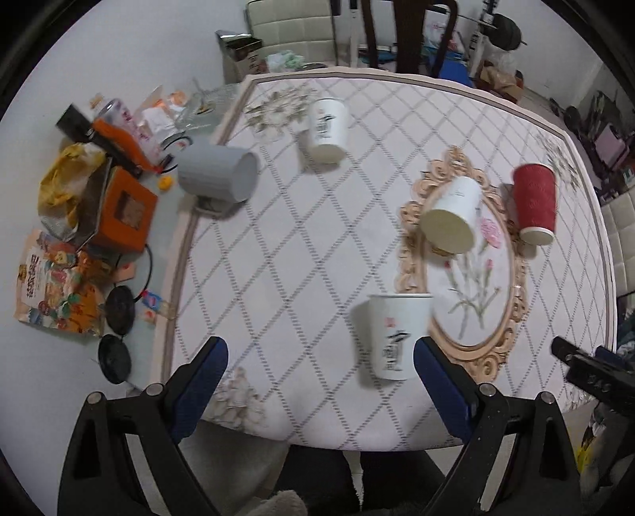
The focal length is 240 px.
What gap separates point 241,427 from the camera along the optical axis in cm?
25.9

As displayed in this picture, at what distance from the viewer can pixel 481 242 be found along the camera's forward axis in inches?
11.25

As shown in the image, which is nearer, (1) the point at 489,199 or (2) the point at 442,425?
(2) the point at 442,425

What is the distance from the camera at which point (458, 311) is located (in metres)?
0.268

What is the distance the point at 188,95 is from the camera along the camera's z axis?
41.1 cm

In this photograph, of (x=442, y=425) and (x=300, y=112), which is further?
(x=300, y=112)

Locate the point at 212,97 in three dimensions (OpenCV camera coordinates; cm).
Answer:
(-24.5, -39.2, 41.5)

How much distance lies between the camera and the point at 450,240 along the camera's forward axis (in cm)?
26.2

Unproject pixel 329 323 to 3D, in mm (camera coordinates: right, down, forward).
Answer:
(12, 64, 284)

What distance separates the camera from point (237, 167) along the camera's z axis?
0.915 ft

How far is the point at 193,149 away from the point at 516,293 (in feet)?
1.653

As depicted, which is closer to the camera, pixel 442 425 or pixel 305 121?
pixel 442 425

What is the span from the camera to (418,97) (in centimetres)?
36.6

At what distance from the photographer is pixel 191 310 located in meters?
0.307

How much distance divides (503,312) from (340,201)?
275 mm

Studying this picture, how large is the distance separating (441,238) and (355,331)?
155mm

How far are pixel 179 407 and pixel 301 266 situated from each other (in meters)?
0.248

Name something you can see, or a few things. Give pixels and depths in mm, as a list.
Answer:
- white cup (397, 337): 216 mm
- desk (318, 246): 309 mm
